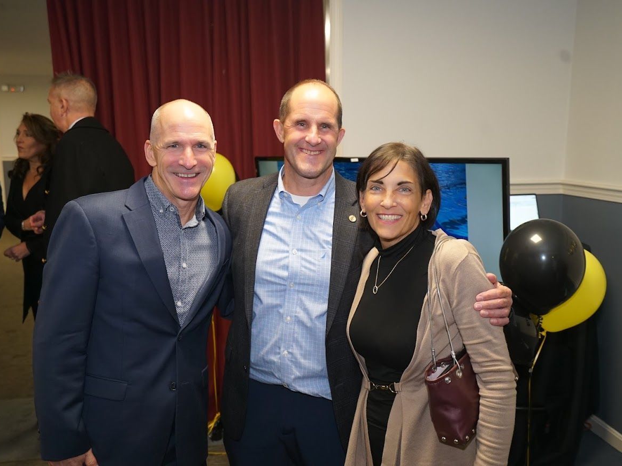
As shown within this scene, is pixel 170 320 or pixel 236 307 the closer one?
pixel 170 320

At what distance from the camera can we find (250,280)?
162cm

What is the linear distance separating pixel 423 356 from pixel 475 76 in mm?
2198

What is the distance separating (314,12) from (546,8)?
1371 millimetres

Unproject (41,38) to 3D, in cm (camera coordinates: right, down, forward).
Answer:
(-358, -260, 660)

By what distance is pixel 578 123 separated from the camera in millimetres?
3030

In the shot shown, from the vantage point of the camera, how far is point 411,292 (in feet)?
4.46

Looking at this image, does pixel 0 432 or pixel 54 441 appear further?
pixel 0 432

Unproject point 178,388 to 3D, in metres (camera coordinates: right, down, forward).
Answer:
(-0.39, 0.46, 1.47)

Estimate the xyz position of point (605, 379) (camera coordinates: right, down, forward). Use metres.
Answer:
(1.67, 0.83, 2.88)

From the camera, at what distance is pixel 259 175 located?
2700mm

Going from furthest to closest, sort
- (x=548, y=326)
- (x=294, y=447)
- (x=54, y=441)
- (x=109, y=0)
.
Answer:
(x=109, y=0) > (x=548, y=326) > (x=294, y=447) > (x=54, y=441)

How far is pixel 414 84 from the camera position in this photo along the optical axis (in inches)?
116

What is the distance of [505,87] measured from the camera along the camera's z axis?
302 centimetres

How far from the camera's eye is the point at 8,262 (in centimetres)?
758

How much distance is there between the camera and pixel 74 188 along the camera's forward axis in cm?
238

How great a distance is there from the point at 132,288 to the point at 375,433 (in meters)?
0.80

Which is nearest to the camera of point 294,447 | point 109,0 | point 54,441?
point 54,441

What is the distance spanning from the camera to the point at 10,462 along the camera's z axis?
105 inches

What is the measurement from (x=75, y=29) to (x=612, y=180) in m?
3.14

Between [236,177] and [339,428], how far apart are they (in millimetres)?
1618

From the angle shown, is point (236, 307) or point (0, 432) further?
point (0, 432)

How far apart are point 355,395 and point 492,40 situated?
2.34m
